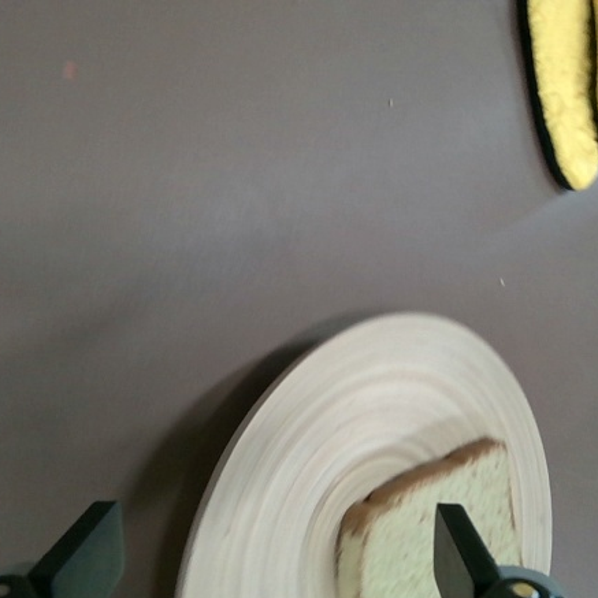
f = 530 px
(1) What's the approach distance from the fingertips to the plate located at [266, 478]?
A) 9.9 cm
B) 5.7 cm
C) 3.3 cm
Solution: A)
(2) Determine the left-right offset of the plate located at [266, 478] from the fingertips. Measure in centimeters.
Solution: Left: 1.3 cm
